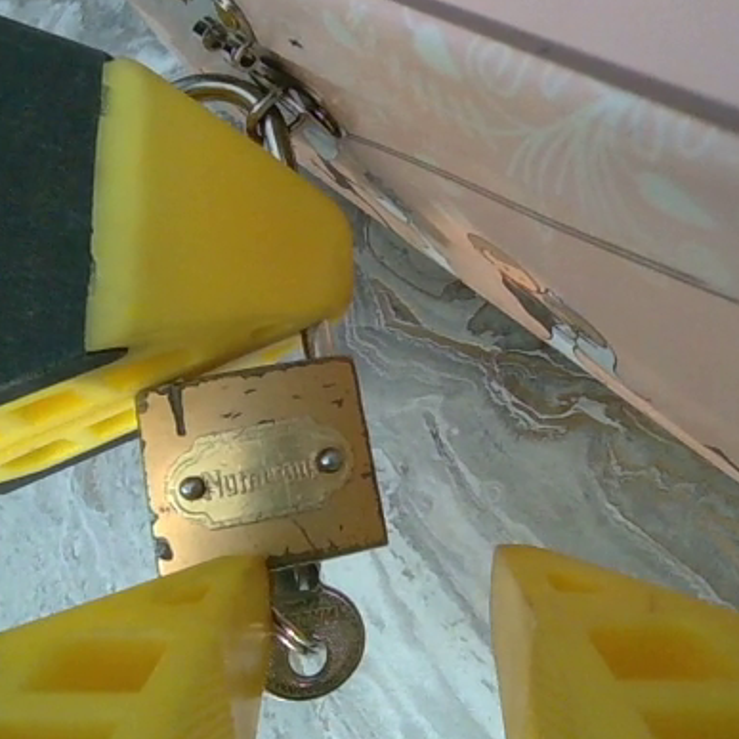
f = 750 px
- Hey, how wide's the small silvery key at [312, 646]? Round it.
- Close to 1 cm.
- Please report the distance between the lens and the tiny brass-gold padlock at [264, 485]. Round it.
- Around 9 cm.
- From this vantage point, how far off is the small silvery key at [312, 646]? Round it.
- It's about 9 cm away.
